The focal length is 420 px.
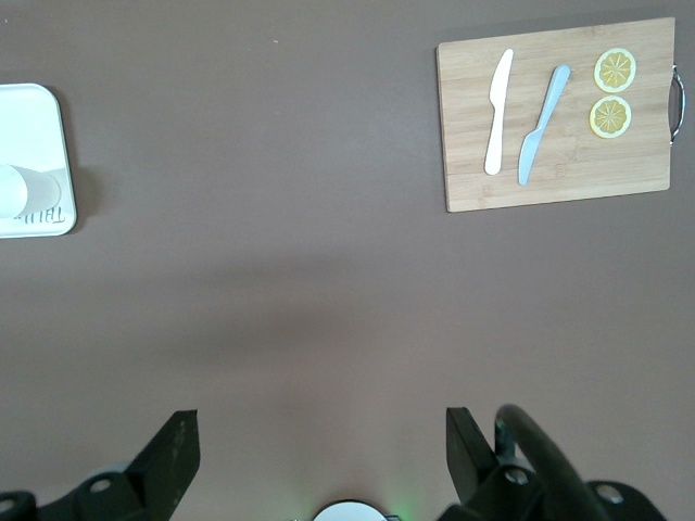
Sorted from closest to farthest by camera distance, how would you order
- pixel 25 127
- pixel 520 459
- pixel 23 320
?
pixel 520 459 < pixel 25 127 < pixel 23 320

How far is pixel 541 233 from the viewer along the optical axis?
648 mm

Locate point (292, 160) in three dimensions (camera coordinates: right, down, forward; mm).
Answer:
(-86, -153, 630)

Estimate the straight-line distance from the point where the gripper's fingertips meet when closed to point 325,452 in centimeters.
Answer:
60.2

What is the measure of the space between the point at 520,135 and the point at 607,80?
0.146 meters

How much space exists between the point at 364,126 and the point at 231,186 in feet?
0.717

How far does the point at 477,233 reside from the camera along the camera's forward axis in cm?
64.9

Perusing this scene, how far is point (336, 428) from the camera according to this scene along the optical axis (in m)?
0.699

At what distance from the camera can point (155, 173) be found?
2.076 ft

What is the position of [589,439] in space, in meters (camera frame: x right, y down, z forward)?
(0.405, 0.299, 0.704)

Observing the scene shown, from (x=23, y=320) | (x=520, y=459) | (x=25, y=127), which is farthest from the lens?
(x=23, y=320)

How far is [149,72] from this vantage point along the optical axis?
1.998 feet

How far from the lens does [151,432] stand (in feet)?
2.295

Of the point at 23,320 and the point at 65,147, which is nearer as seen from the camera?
the point at 65,147

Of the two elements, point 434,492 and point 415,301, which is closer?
point 415,301

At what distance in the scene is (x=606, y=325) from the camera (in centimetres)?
67.2

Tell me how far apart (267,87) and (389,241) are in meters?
0.291

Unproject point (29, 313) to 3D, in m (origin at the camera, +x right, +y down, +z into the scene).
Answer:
(-0.513, 0.082, 0.667)

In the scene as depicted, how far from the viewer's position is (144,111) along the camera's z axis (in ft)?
2.029

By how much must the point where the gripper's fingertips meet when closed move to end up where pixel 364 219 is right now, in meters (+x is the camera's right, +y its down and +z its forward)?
(0.033, -0.125, 0.481)

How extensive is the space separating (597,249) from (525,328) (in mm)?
167

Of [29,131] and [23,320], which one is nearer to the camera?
[29,131]

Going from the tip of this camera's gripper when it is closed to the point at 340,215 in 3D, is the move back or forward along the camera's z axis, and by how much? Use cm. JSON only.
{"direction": "forward", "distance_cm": 48.0}

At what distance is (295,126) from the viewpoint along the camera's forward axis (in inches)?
24.51

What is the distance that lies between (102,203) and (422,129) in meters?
0.500

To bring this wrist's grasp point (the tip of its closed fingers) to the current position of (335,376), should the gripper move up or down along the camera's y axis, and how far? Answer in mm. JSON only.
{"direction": "down", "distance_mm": 126}

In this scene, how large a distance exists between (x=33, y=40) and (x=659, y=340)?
1.061m
